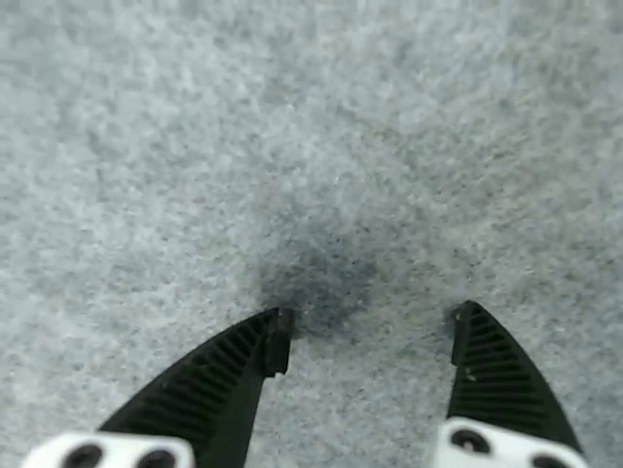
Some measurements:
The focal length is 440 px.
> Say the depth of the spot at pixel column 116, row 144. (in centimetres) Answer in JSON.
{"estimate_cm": 9.7}
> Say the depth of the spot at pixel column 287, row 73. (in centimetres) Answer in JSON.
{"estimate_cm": 9.1}
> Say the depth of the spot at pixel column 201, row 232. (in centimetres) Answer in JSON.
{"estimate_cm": 10.7}
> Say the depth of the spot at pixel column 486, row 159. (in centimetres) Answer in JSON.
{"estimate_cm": 10.0}
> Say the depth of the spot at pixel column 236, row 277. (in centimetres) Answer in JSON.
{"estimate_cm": 11.3}
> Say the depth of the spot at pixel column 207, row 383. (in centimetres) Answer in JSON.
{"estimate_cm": 9.2}
